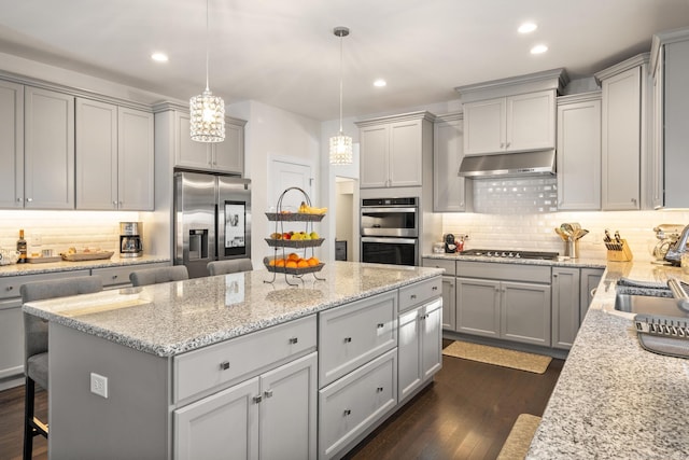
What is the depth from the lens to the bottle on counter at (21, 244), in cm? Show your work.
Edges: (21, 229), (21, 263)
Physical span across the line of sight ≈ 29.5 cm
Span in the image = 263 − 229 = 34 px
Focal length ≈ 440 px
Depth = focal length × physical span / span in the image = 440 × 29.5 / 34 = 381.8 cm
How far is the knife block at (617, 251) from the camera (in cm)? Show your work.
Edges: (606, 250), (631, 250)
Physical span across the line of sight ≈ 23.0 cm
Span in the image = 631 − 606 = 25 px
Depth = focal length × physical span / span in the image = 440 × 23.0 / 25 = 404.8 cm
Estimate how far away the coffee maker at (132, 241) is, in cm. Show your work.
Edges: (131, 221), (131, 256)
Physical span across the line of sight ≈ 35.9 cm
Span in the image = 256 − 221 = 35 px
Depth = focal length × physical span / span in the image = 440 × 35.9 / 35 = 451.3 cm
